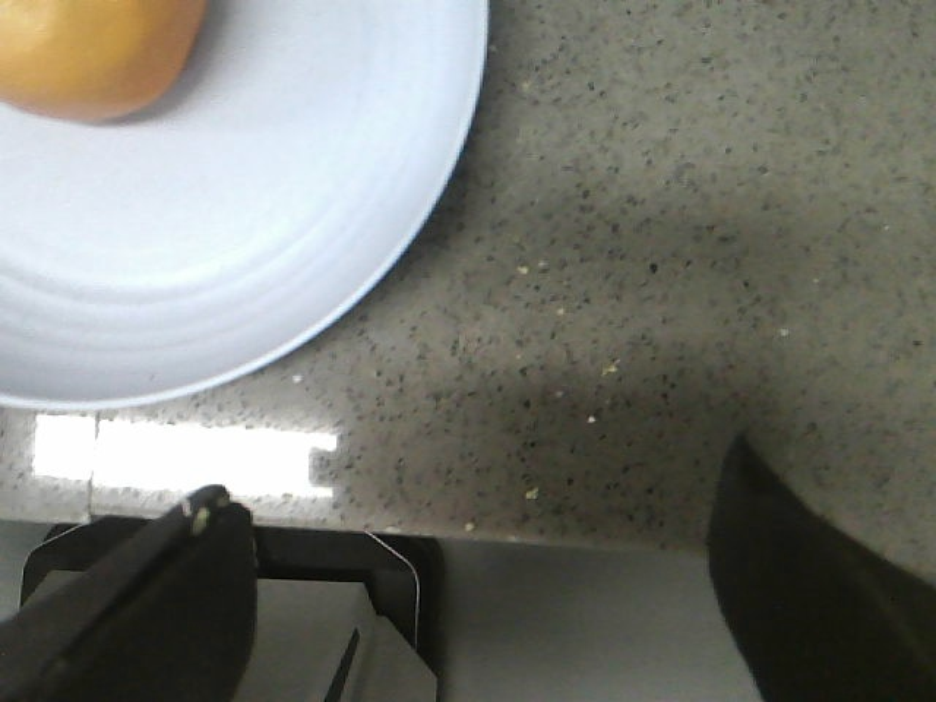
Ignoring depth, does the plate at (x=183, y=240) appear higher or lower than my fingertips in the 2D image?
higher
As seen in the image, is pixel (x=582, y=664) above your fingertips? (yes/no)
no
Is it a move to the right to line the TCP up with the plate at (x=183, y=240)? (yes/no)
no
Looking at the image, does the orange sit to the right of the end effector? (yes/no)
no
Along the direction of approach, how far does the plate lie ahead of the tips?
~13.2 centimeters
